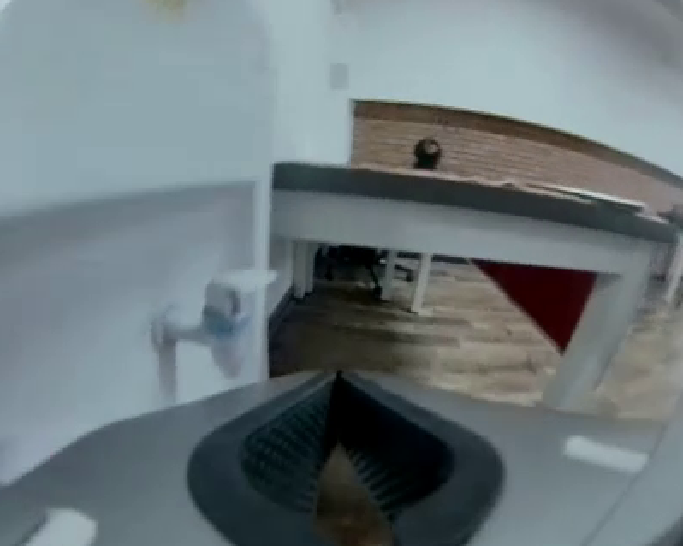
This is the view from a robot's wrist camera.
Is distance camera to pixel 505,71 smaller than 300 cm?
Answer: Yes.
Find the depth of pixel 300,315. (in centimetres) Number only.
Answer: 134
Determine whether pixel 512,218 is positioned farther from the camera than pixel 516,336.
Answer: No.
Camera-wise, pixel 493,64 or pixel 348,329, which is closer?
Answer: pixel 348,329
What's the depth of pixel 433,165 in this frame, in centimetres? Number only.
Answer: 153
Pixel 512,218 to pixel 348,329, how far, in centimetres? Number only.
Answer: 111
